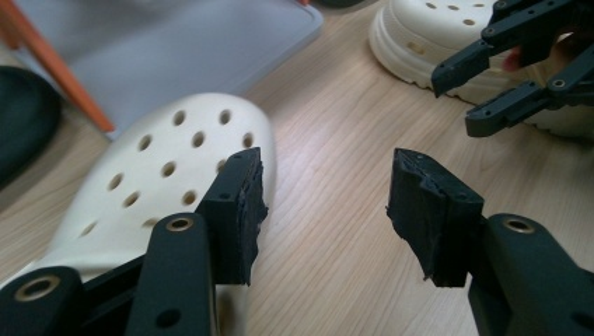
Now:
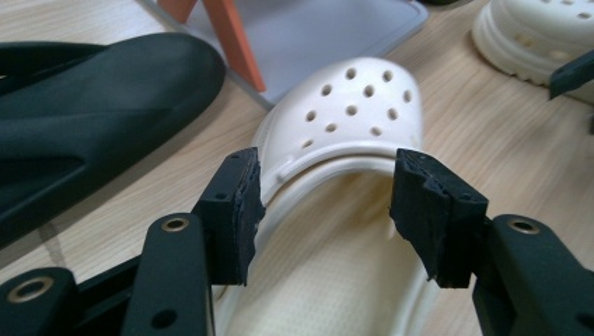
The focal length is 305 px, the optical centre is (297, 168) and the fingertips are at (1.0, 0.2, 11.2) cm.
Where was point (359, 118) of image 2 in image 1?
[175, 179]
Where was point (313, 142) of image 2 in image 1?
[96, 225]
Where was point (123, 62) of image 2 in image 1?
out of view
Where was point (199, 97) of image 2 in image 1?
[20, 145]
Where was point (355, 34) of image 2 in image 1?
[236, 49]
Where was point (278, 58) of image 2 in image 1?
[131, 88]
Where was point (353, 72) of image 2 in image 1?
[183, 115]
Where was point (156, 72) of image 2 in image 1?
out of view
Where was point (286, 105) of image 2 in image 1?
[96, 165]
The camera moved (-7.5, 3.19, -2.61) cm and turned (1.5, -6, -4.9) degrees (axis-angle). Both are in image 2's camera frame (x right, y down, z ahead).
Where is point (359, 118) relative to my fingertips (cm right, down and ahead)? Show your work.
Same point in image 1: (175, 179)
Lens distortion: small
Corrected for the turn = (175, 179) rotated by (-1.5, 6, 4.9) degrees = (210, 178)
Parallax in x = 210 − 359 = -149 px
Pixels from centre = 210 − 297 = -87 px
Depth = (focal length × move right − pixels from centre × move ahead) ÷ parallax = (305 × (-7.5) − (-87) × (-2.61)) ÷ (-149) = (-2287.5 − 227.07) ÷ (-149) = -2514.57 ÷ (-149) = 16.9 cm
Right of the camera = (x − centre x) × depth ÷ focal length = (359 − 297) × 16.9 ÷ 305 = 3.4 cm
Down from the camera = (y − centre y) × depth ÷ focal length = (118 − 168) × 16.9 ÷ 305 = -2.8 cm
Offset = (right, down, depth) − fingertips = (3.4, -2.8, 16.9) − (1.0, 0.2, 11.2) = (2.4, -3.0, 5.7) cm
Between the fingers? no
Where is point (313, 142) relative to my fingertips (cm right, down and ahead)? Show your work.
Same point in image 1: (96, 225)
Lens distortion: small
Corrected for the turn = (96, 225) rotated by (-1.5, 6, 4.9) degrees = (134, 214)
Parallax in x = 134 − 313 = -179 px
Pixels from centre = 134 − 297 = -163 px
Depth = (focal length × move right − pixels from centre × move ahead) ÷ parallax = (305 × (-7.5) − (-163) × (-2.61)) ÷ (-179) = (-2287.5 − 425.43) ÷ (-179) = -2712.93 ÷ (-179) = 15.2 cm
Right of the camera = (x − centre x) × depth ÷ focal length = (313 − 297) × 15.2 ÷ 305 = 0.8 cm
Down from the camera = (y − centre y) × depth ÷ focal length = (142 − 168) × 15.2 ÷ 305 = -1.3 cm
Offset = (right, down, depth) − fingertips = (0.8, -1.3, 15.2) − (1.0, 0.2, 11.2) = (-0.2, -1.5, 4.0) cm
Between the fingers? no
